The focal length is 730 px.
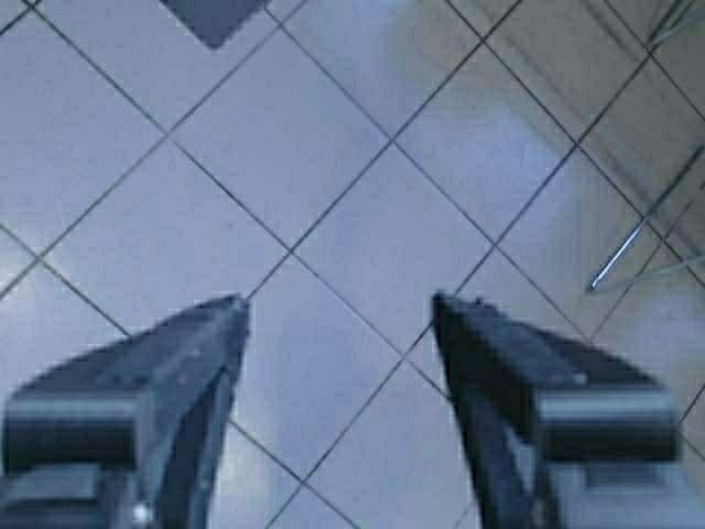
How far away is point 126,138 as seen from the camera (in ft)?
3.95

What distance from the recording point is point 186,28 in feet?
4.05

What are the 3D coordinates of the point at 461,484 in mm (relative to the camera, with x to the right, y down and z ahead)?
(198, 376, 1374)

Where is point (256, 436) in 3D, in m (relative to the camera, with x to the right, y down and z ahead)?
(-0.173, 0.264, 1.264)

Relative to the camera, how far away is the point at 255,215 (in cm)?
126.3

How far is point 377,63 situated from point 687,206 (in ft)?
2.36

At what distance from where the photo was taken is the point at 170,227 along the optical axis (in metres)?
1.23

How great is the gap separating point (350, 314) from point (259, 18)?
1.781 feet

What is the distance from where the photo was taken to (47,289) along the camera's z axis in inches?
46.25

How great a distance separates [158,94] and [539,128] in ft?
2.34

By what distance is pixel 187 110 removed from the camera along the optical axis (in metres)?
1.23

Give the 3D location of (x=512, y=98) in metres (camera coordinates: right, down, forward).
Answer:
(0.301, -0.358, 1.402)

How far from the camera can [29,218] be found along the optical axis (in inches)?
45.84

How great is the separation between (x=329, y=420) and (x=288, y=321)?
0.19 m

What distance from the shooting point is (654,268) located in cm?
149.0

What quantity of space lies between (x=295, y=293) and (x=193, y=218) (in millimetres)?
217

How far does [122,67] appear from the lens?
3.945ft

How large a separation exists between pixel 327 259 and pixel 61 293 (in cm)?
44.7
